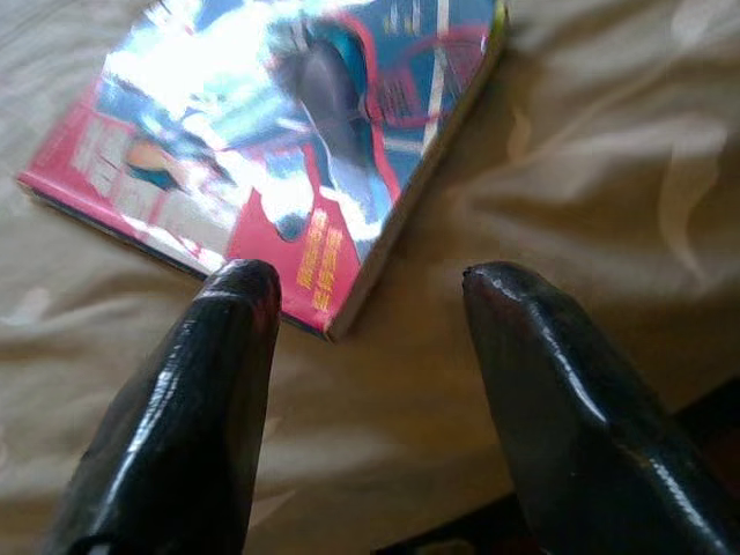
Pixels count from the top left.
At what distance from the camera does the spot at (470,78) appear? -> 156 mm
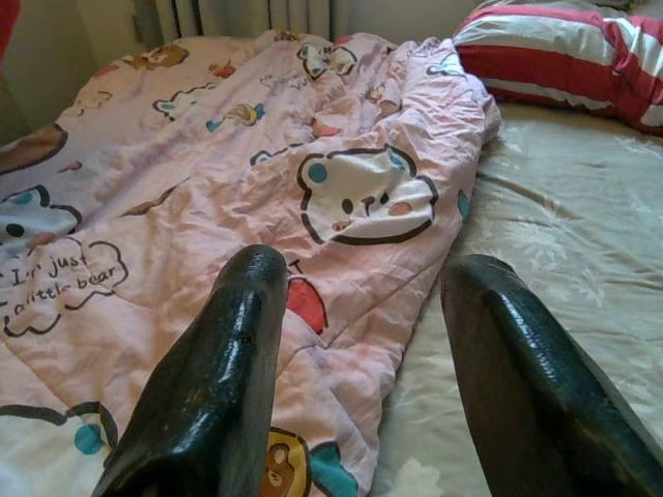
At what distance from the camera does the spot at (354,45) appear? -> 1111 mm
